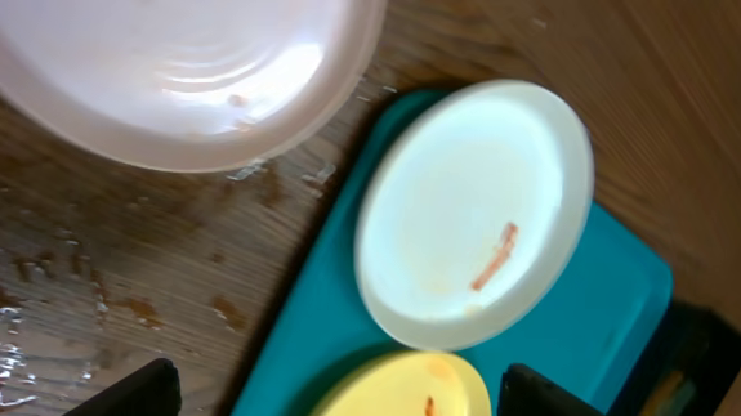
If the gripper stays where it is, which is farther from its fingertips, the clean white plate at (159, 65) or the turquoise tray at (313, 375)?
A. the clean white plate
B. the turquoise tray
B
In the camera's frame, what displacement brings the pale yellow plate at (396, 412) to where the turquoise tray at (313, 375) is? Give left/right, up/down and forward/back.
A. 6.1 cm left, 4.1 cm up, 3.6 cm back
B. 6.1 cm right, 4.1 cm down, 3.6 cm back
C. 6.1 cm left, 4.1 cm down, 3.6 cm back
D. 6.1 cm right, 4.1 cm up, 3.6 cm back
A
